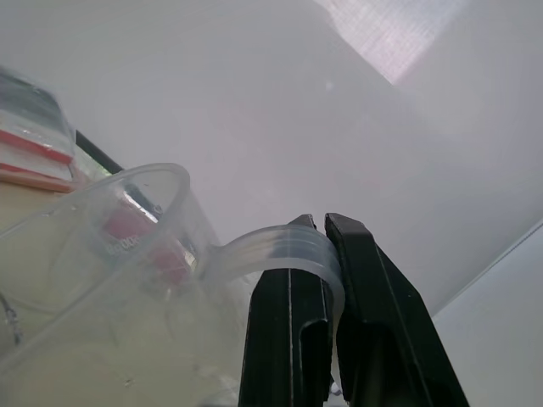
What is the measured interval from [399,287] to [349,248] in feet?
0.042

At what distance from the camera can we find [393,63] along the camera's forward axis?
0.626 meters

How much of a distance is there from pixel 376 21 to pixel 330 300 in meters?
0.672

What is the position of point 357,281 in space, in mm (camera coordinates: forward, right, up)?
(64, 17, -15)

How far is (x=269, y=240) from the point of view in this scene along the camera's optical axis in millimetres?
76

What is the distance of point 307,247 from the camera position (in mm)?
71

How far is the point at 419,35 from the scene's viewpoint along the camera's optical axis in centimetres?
60.7

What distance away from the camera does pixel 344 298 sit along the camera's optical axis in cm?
6.5

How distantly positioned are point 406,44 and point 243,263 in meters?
0.674

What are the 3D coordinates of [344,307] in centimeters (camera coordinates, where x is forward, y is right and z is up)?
(6.5, 1.5, -2.0)

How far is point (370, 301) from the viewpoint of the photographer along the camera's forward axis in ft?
0.200

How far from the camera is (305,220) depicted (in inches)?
3.67

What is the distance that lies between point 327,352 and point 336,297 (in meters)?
0.010

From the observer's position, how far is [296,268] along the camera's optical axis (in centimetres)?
6.7

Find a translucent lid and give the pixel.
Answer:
(102, 253)
